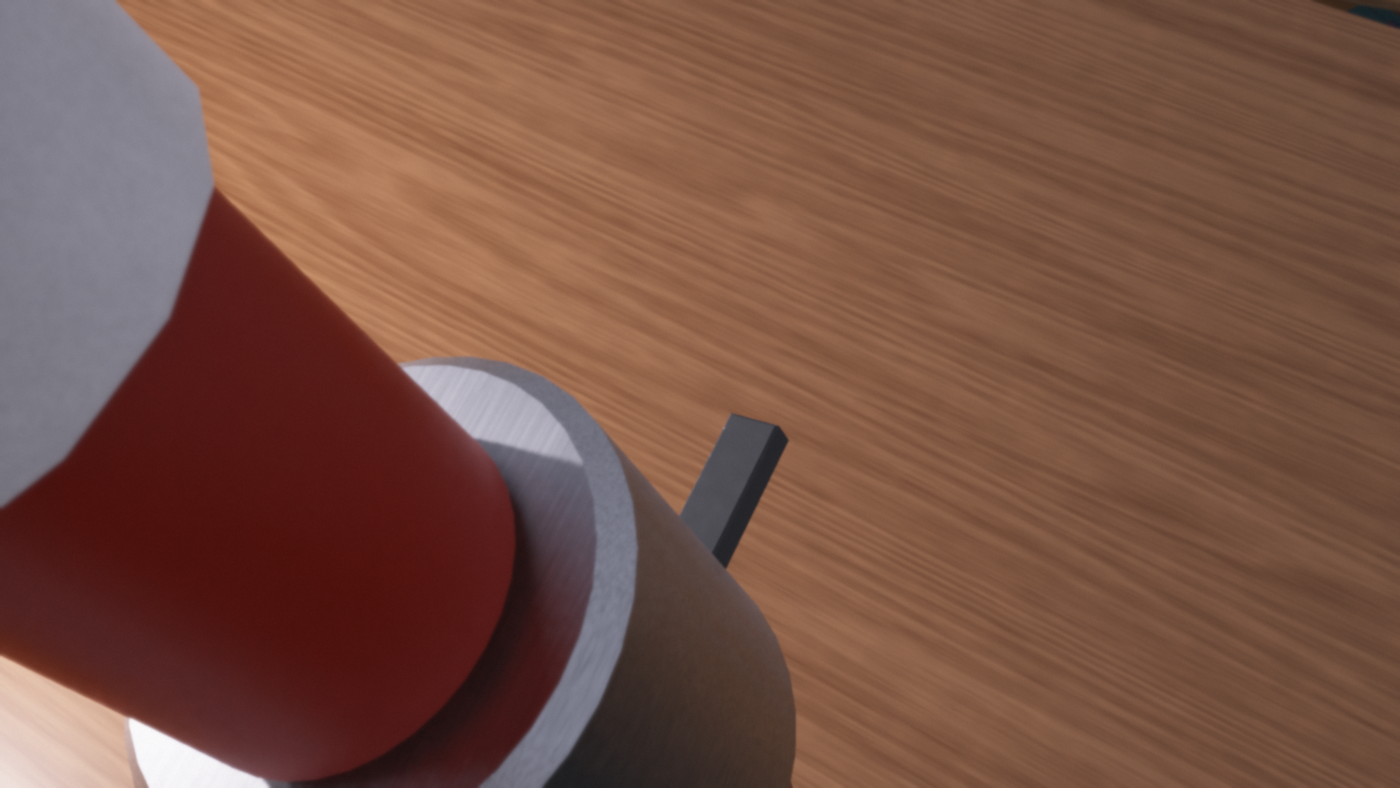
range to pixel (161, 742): 17.5 centimeters
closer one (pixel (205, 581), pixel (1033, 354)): pixel (205, 581)
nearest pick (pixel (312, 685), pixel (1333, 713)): pixel (312, 685)
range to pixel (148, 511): 12.1 centimeters
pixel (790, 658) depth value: 50.1 centimeters
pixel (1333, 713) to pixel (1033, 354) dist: 17.2 centimeters
